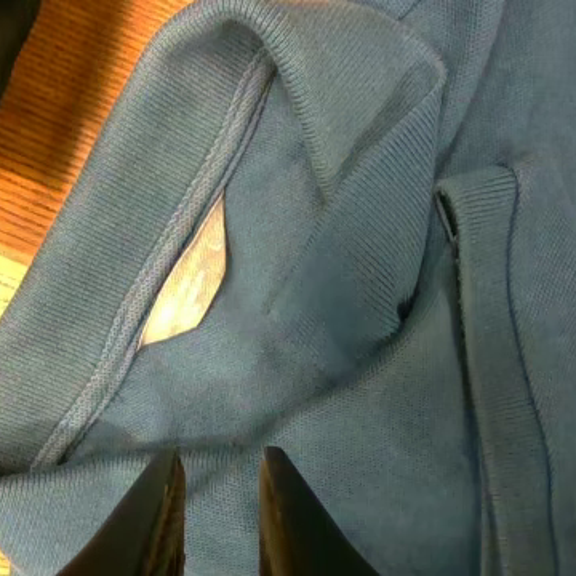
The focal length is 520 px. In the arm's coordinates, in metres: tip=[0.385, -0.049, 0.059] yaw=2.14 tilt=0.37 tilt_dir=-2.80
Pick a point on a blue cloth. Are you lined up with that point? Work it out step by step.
Blue cloth: at (466, 335)
Where the gripper would land: (204, 377)
Error right in the image ~ 0.075 m
Error up in the image ~ 0.016 m
Image right, in the arm's axes = (cos(yaw), sin(yaw)) = (cos(2.14), sin(2.14)) = (-0.539, 0.842)
Image up, in the arm's axes = (-sin(yaw), cos(yaw)) = (-0.842, -0.539)
Move = error right * image right + error up * image up = 0.075 * (-0.539, 0.842) + 0.016 * (-0.842, -0.539) = (-0.054, 0.055) m
Target = tip + move = (0.385, -0.049) + (-0.054, 0.055) = (0.331, 0.006) m
Distance to move = sqrt((-0.054)**2 + 0.055**2) = 0.077 m
Lined up (within 0.02 m)? 0.077 >= 0.02, so no
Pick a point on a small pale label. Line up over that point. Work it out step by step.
Small pale label: at (191, 285)
Where the gripper would land: (204, 377)
Error right in the image ~ -0.004 m
Error up in the image ~ 0.029 m
Image right, in the arm's axes = (cos(yaw), sin(yaw)) = (cos(2.14), sin(2.14)) = (-0.539, 0.842)
Image up, in the arm's axes = (-sin(yaw), cos(yaw)) = (-0.842, -0.539)
Move = error right * image right + error up * image up = -0.004 * (-0.539, 0.842) + 0.029 * (-0.842, -0.539) = (-0.022, -0.019) m
Target = tip + move = (0.385, -0.049) + (-0.022, -0.019) = (0.363, -0.068) m
Distance to move = sqrt((-0.022)**2 + (-0.019)**2) = 0.029 m
Lined up before the move (within 0.02 m)? 0.029 >= 0.02, so no
